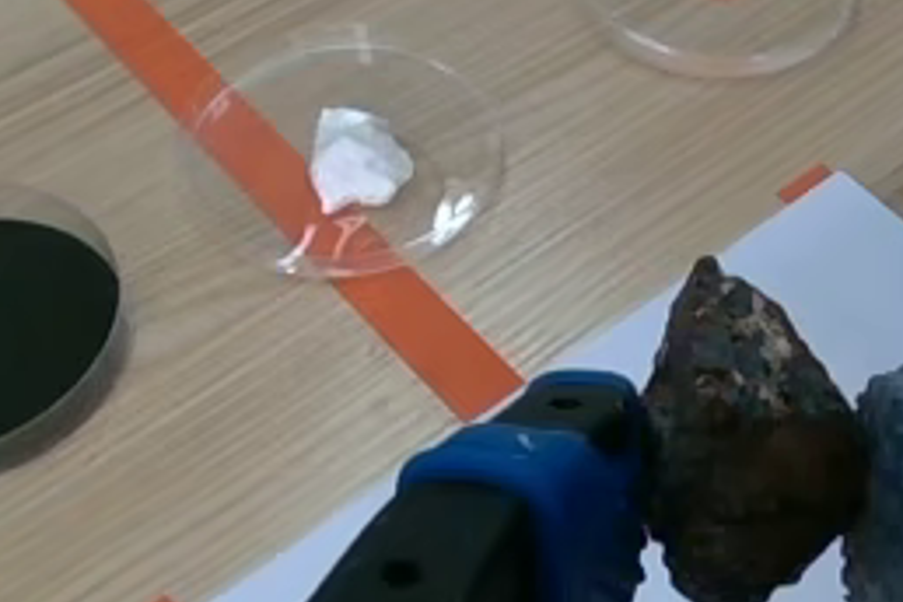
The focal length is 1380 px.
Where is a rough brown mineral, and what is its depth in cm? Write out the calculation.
Position in the image: (757, 439)
Edges: (657, 437), (860, 431)
Size in the image = sqrt((860 - 657)^2 + (437 - 431)^2) = 203 px
Physical size: about 2.1 cm
Distance = focal length * physical size / size in the image = 1380 * 2.1 / 203 = 14.3 cm
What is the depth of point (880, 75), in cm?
41.5
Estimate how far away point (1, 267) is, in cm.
35.3
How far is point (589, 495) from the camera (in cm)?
12.2
